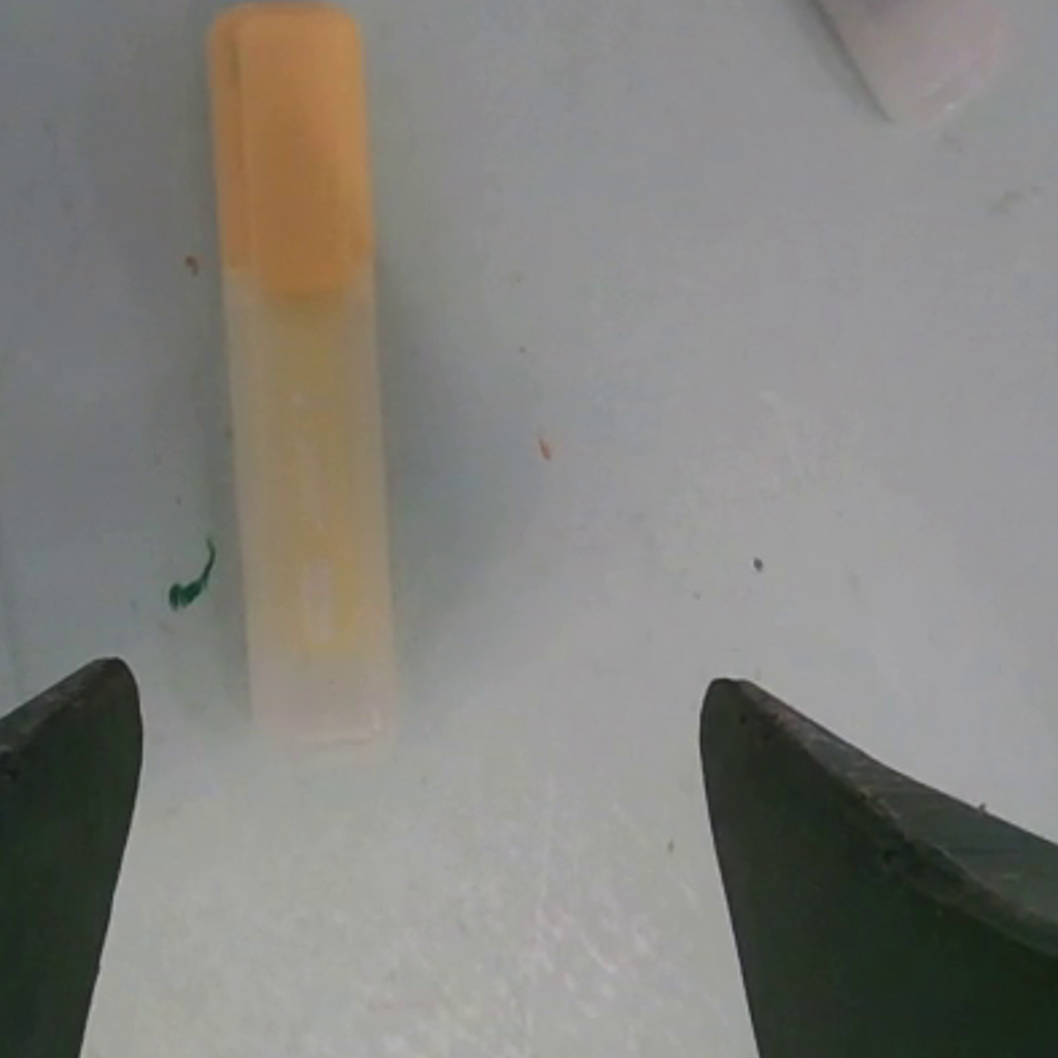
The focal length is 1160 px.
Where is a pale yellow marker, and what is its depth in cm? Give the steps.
Location: (281, 49)
Edges: (282, 5), (327, 744)
Apparent size = √((327 − 282)² + (744 − 5)²) = 740 px
Actual size ≈ 11.2 cm
Depth = focal length × actual size / apparent size = 1160 × 11.2 / 740 = 17.6 cm
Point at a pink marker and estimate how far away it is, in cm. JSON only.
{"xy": [908, 4], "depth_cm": 19.1}
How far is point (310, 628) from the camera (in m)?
0.181
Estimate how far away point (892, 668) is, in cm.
20.8
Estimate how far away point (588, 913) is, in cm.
20.3
